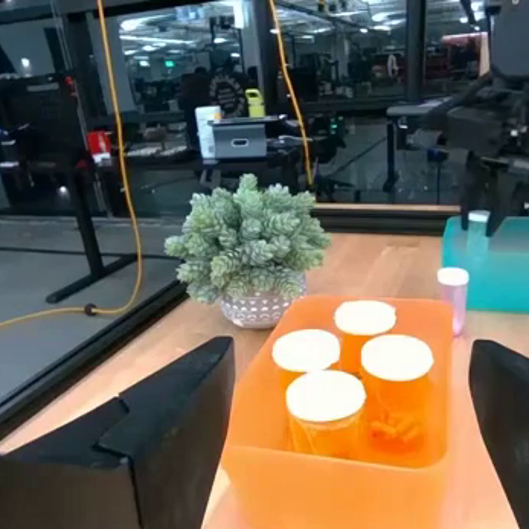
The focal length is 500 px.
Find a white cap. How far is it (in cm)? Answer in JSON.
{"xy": [325, 394], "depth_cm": 28.6}
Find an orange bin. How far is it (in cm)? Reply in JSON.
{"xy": [355, 503], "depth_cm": 25.0}
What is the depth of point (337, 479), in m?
0.24
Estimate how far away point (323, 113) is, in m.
3.17
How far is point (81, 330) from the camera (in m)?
2.48
